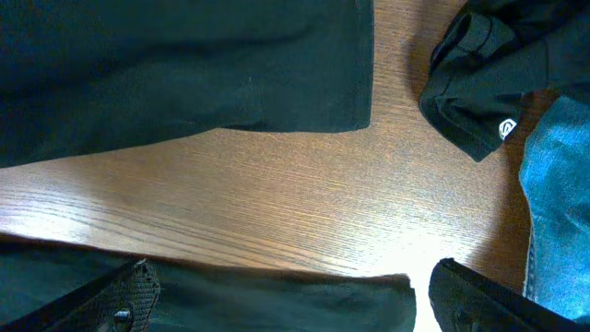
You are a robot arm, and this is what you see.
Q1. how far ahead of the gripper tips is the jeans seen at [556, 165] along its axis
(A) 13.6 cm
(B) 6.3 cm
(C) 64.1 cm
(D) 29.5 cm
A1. (A)

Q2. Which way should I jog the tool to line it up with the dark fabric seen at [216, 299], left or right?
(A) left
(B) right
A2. (A)

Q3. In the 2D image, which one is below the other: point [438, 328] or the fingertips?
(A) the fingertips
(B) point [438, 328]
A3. (B)

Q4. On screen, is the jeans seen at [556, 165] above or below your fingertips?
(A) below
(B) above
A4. (B)

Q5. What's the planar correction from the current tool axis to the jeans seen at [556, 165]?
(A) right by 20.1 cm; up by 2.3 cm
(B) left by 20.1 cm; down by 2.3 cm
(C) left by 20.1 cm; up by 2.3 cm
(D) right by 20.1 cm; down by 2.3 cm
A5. (D)

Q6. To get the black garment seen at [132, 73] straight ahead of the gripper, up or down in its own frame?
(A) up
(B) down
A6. (A)

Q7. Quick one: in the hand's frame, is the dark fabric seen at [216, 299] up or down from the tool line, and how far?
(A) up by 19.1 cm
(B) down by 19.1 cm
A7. (B)

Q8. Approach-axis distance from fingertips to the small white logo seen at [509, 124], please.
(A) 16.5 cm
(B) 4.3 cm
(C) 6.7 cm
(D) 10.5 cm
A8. (A)

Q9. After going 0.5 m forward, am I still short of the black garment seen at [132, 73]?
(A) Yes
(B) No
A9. (B)

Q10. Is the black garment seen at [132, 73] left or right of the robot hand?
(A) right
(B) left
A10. (B)

